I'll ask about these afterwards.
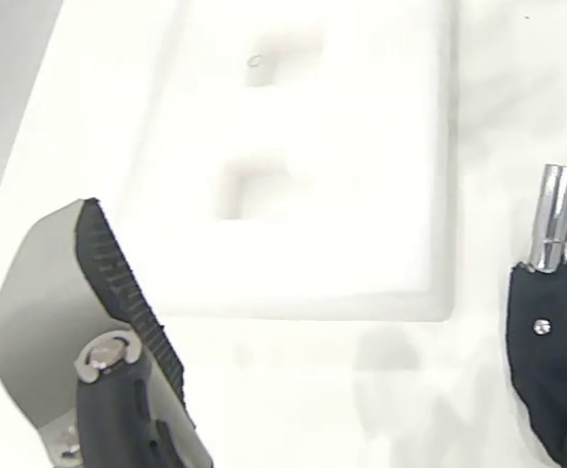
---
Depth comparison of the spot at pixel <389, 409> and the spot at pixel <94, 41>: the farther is the spot at pixel <94, 41>.
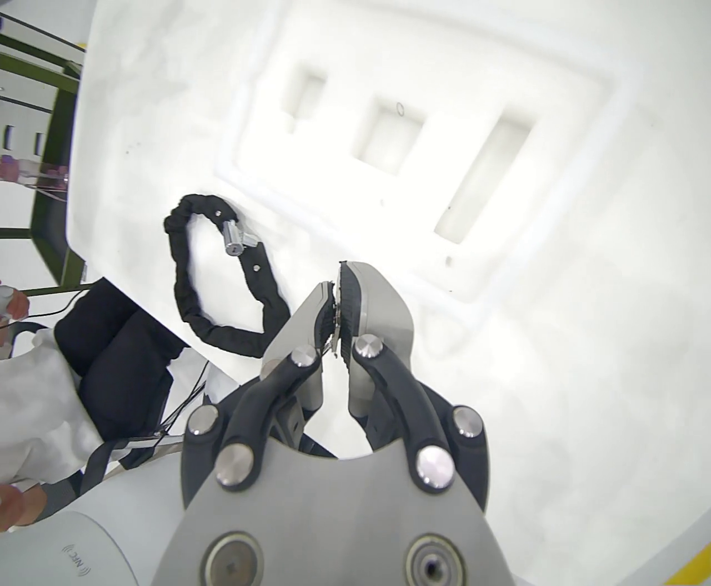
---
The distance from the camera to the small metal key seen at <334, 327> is 11.9 centimeters.
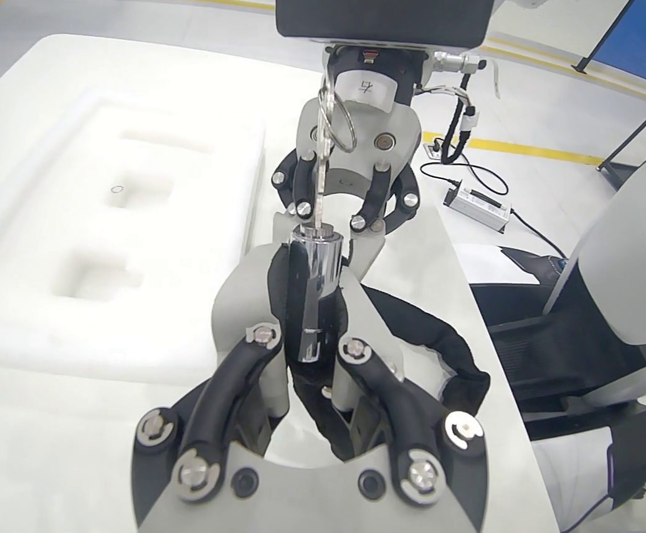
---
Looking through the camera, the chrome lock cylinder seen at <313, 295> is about 10.6 centimeters away.
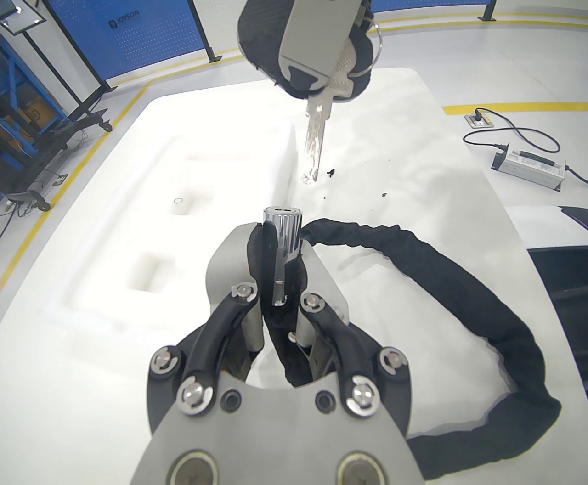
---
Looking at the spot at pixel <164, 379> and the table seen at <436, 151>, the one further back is the table seen at <436, 151>.
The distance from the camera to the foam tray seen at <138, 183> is 27.8 centimeters.
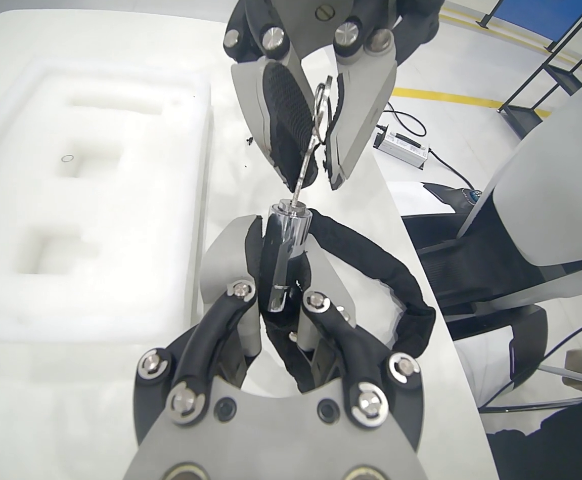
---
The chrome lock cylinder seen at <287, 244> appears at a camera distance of 10.4 centimeters.
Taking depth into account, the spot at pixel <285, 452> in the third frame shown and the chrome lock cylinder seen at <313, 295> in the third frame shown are 15.7 centimeters apart.
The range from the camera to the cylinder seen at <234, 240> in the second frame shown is 28.9 centimeters.
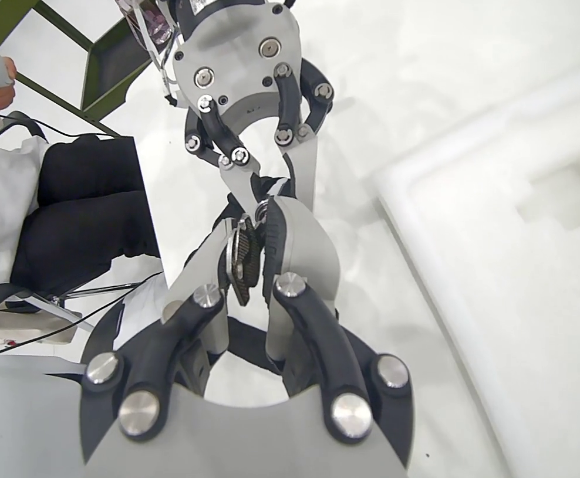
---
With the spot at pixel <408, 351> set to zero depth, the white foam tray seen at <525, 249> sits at -4.6 centimeters.
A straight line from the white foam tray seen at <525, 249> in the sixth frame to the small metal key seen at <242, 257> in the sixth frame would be 18.3 centimeters long.
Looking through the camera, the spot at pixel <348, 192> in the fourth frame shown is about 27.2 centimeters away.
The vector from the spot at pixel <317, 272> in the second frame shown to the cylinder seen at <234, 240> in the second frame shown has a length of 9.6 centimeters.
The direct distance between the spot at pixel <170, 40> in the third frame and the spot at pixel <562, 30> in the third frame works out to 356.5 centimeters.
